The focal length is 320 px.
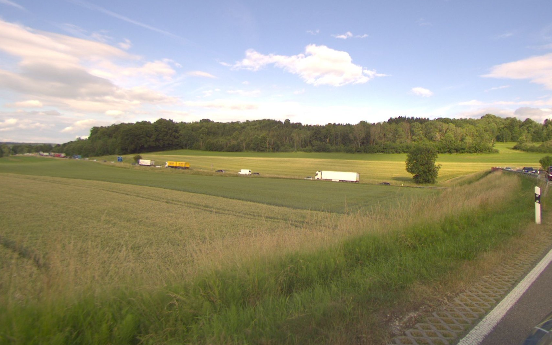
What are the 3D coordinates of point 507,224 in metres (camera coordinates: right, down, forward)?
(6.10, 1.31, 8.31)

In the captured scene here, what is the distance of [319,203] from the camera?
150ft

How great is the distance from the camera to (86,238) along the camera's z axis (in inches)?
846

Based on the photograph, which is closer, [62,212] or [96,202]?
[62,212]

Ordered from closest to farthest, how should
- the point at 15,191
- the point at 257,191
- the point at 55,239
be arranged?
the point at 55,239
the point at 15,191
the point at 257,191

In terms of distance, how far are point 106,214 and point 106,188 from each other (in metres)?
23.4

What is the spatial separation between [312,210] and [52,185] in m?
44.8

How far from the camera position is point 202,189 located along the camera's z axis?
57.4 meters

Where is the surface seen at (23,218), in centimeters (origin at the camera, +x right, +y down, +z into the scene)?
(-2017, 354, 2656)

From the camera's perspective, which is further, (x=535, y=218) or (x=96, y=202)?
(x=96, y=202)

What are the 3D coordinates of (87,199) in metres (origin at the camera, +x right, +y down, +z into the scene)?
(-22.11, 3.06, 38.74)

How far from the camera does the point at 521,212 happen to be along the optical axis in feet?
36.2

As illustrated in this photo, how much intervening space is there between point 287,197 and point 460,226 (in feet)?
138

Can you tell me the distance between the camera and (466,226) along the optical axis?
8905mm

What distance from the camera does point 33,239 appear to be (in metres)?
20.6

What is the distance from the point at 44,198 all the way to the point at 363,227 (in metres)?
35.9

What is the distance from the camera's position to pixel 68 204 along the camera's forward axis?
3597 cm

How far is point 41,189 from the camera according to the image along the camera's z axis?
48284 mm

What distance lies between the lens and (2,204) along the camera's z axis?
3251 cm

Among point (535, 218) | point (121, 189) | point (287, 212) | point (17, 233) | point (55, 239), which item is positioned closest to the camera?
point (535, 218)

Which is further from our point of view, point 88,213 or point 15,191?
point 15,191

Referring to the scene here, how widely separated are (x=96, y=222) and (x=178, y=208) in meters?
11.4

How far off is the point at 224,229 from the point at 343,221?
12662 mm
